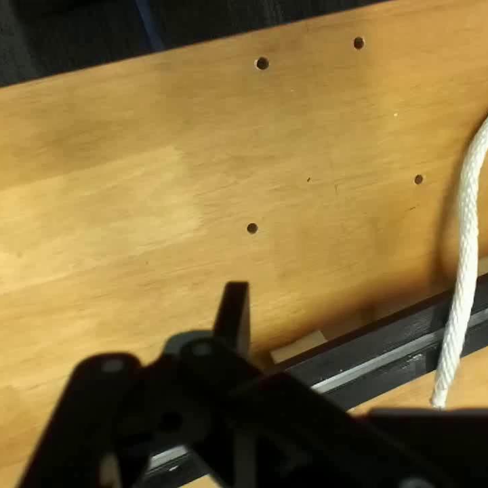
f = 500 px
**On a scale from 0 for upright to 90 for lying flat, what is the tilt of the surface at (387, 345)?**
Approximately 85°

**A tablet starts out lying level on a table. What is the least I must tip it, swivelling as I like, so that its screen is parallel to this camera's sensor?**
Approximately 21°

